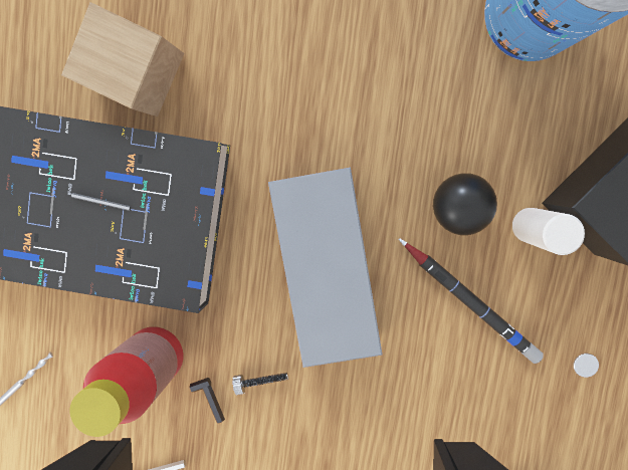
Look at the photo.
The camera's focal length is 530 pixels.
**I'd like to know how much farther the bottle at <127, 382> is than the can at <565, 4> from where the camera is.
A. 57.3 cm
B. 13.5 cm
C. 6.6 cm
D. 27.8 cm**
C.

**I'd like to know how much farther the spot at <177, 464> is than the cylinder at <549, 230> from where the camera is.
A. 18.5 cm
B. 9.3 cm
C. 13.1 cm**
B.

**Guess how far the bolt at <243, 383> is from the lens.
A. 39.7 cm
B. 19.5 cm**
A.

